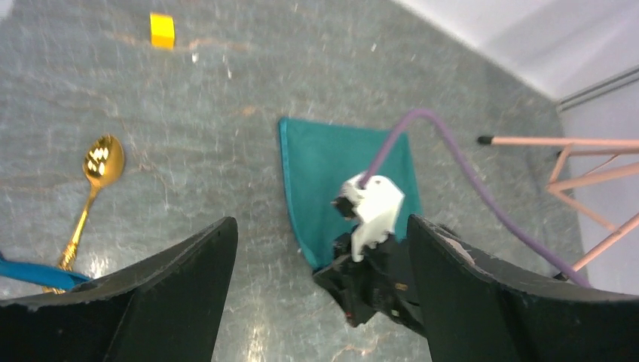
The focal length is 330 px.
How far does the gold spoon at 94,181 sit from the gripper fingertips?
a) 429 millimeters
b) 204 millimeters
c) 296 millimeters
d) 621 millimeters
c
Give the horizontal offset in the image from the fingertips to the napkin at 324,174.
3 millimeters right
In a straight line, how far is the blue utensil at 35,272 from the fingertips?
a) 304 millimeters
b) 432 millimeters
a
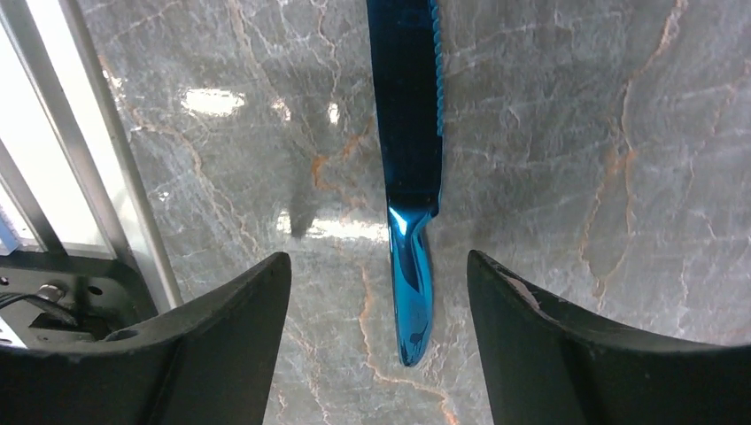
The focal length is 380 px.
How far does the rail at 120,177 sit from the gripper fingertips?
a) 218 millimeters
b) 101 millimeters
b
Give the horizontal offset in the image from the fingertips to the blue knife at 406,133.
10 millimeters right
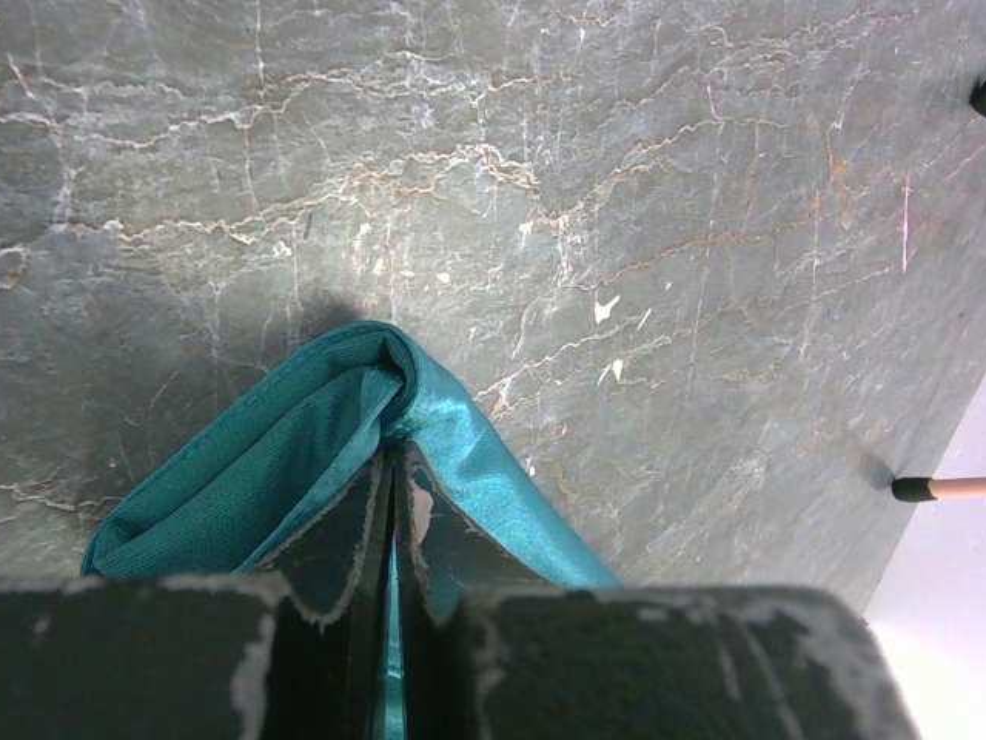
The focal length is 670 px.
How far does the napkin at 245,486 sit from the gripper fingertips?
a) 68 millimeters
b) 36 millimeters
b
